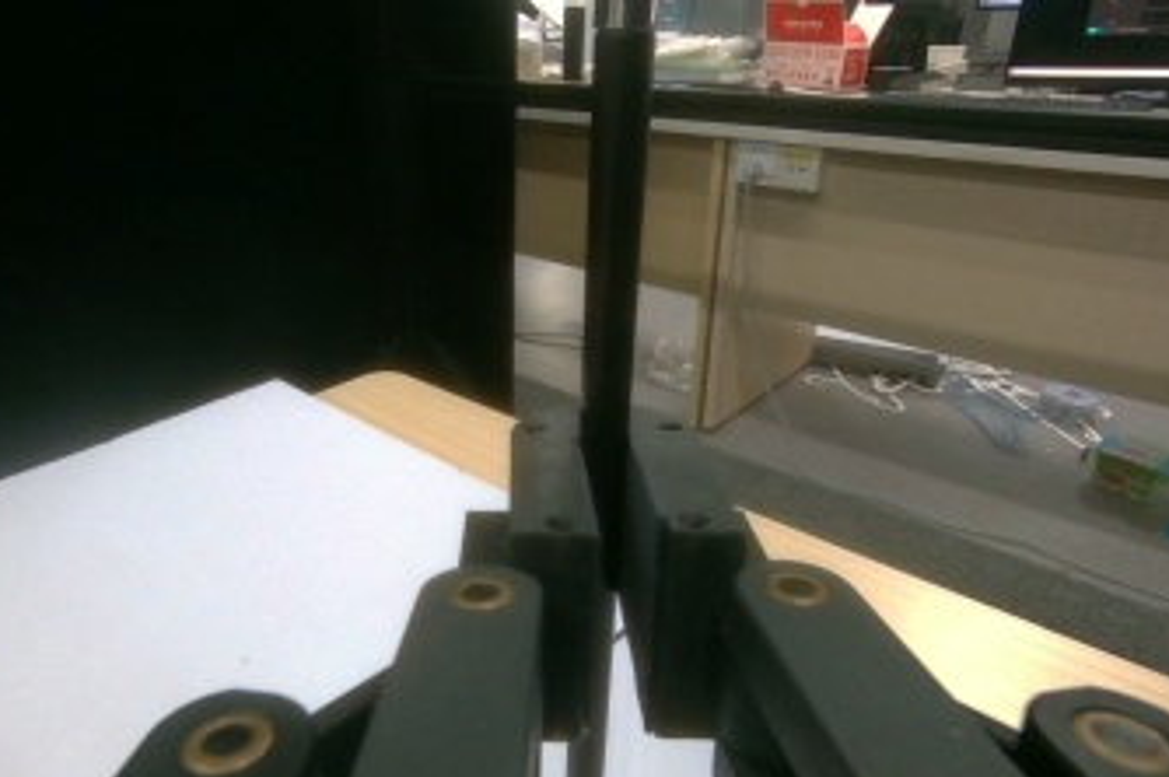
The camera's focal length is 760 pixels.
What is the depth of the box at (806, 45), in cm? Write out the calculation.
True span ≈ 19.2 cm
Edges: (768, 45), (866, 45)
Span in pixels = 866 - 768 = 98 px
Distance = focal length × true span / span in pixels = 760 × 19.2 / 98 = 148.9 cm
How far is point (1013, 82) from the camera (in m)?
1.52
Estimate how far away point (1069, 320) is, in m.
1.25
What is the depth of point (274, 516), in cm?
40.0
